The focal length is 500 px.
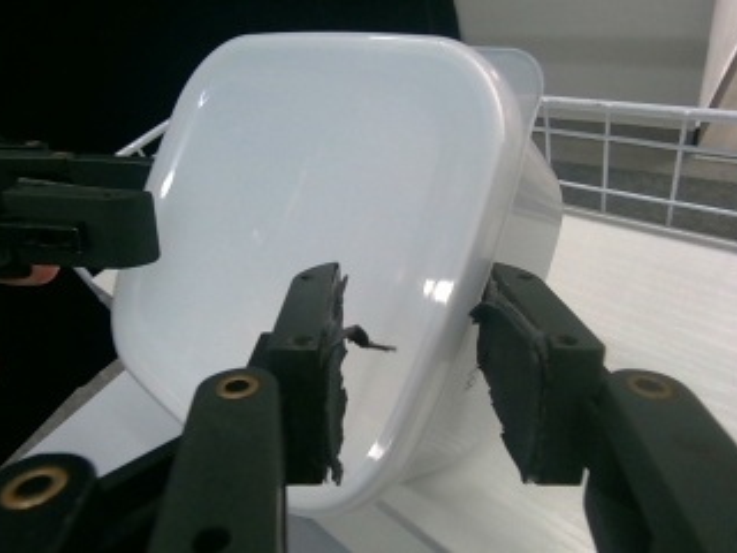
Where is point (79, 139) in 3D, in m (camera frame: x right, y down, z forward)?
(-0.597, -0.283, 1.029)

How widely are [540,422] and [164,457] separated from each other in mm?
53

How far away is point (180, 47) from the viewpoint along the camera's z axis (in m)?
1.099

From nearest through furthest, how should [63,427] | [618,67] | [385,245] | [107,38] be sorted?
1. [385,245]
2. [63,427]
3. [107,38]
4. [618,67]

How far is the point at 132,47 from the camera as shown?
3.375 ft

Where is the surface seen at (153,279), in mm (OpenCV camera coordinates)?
(-81, 1, 188)

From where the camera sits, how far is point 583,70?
5.120 ft

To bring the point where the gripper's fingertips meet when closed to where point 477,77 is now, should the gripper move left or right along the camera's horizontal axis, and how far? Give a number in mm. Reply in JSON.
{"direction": "right", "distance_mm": 19}

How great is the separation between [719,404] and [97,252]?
0.193m

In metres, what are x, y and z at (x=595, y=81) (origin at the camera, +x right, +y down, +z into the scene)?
(0.711, -0.610, 1.557)

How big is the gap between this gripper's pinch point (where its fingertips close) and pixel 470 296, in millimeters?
14

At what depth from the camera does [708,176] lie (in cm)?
140.1

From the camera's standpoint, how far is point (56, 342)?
1.042 meters

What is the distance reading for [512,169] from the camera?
0.124 m

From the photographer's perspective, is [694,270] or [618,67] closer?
[694,270]

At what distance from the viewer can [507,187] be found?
12.3cm

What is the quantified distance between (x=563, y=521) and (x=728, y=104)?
1907 mm

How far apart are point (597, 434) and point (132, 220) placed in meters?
0.139

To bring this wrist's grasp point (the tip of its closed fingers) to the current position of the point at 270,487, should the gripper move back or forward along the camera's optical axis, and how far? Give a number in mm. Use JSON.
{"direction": "back", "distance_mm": 60}

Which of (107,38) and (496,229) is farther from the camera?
(107,38)

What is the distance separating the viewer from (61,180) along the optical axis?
186 mm

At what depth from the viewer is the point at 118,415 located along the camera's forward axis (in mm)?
488

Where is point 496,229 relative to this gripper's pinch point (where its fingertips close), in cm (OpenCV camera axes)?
(2.2, -1.8, 0.8)

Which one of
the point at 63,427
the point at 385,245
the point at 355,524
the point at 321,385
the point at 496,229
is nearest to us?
the point at 321,385

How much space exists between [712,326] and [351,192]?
128 mm

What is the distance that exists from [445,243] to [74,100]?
1114 millimetres

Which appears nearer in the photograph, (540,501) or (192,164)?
(540,501)
